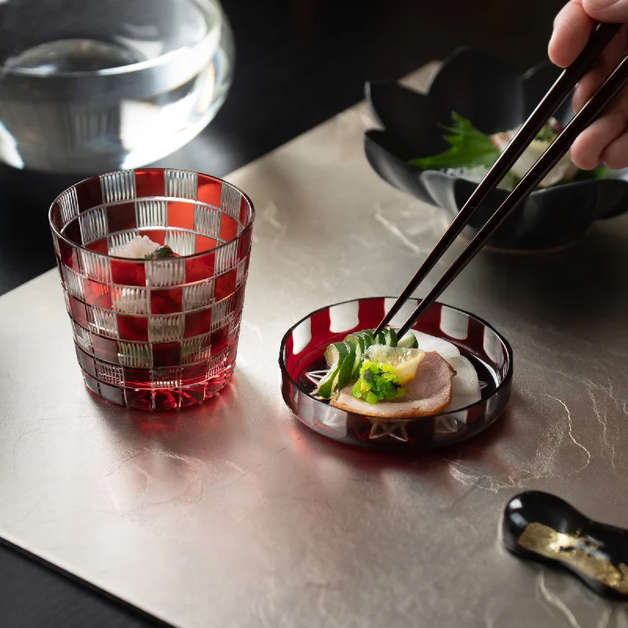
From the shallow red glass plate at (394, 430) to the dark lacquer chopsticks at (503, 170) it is 11.7 cm.
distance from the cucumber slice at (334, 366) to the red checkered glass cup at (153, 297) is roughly 8.2 cm
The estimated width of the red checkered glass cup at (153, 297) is 7.6 cm.
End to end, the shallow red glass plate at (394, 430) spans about 9.8 cm.
